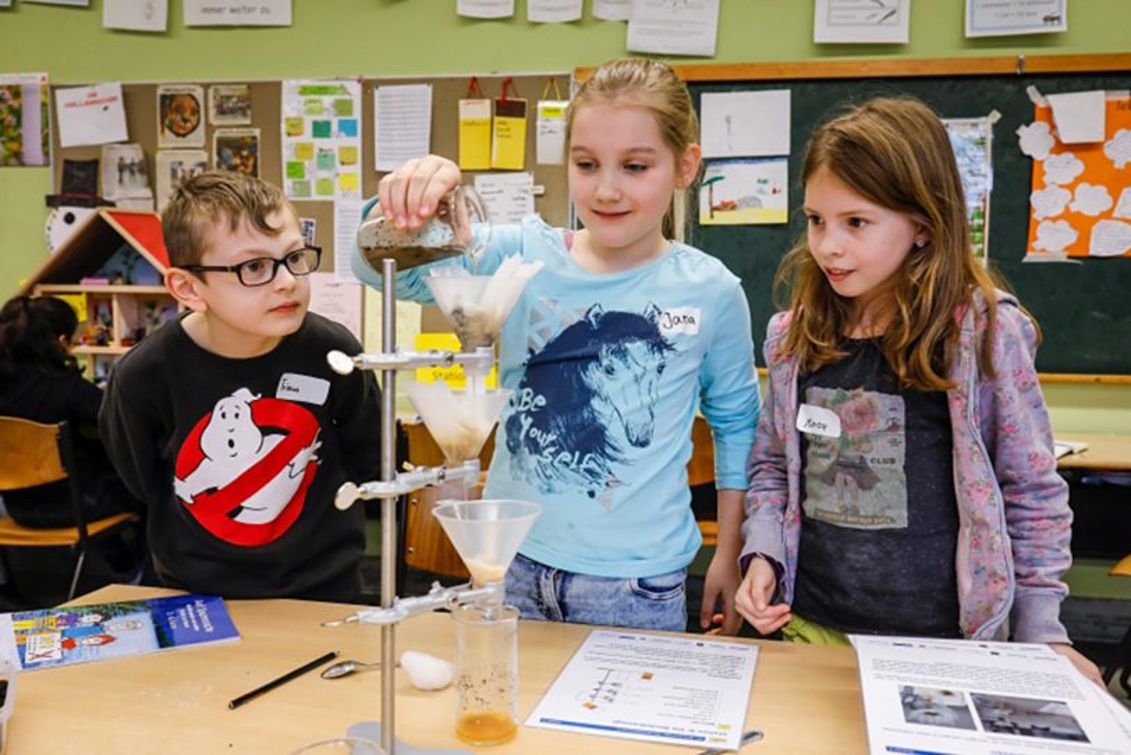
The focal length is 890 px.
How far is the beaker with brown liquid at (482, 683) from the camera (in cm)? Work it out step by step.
Opposite edges: (485, 606), (488, 745)
Real size parallel to the image plane ≈ 15.6 cm
Size in the image = √((488 − 485)² + (745 − 606)²) = 139 px
Distance from the camera = focal length × real size / size in the image = 890 × 15.6 / 139 = 99.9 cm
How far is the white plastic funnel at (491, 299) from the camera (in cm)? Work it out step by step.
Opposite edges: (430, 271), (539, 270)
Real size parallel to the image plane ≈ 12.0 cm
Size in the image = √((539 − 430)² + (271 − 270)²) = 109 px
Distance from the camera = focal length × real size / size in the image = 890 × 12.0 / 109 = 98.0 cm
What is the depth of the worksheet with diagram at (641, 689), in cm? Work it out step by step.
Opposite edges: (536, 705), (744, 731)
Real size parallel to the image plane ≈ 25.8 cm
Size in the image = √((744 − 536)² + (731 − 705)²) = 210 px
Distance from the camera = focal length × real size / size in the image = 890 × 25.8 / 210 = 109.3 cm
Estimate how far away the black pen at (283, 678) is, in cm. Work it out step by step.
Opposite edges: (227, 707), (338, 652)
Real size parallel to the image plane ≈ 15.6 cm
Size in the image = √((338 − 227)² + (707 − 652)²) = 124 px
Distance from the camera = focal length × real size / size in the image = 890 × 15.6 / 124 = 112.0 cm
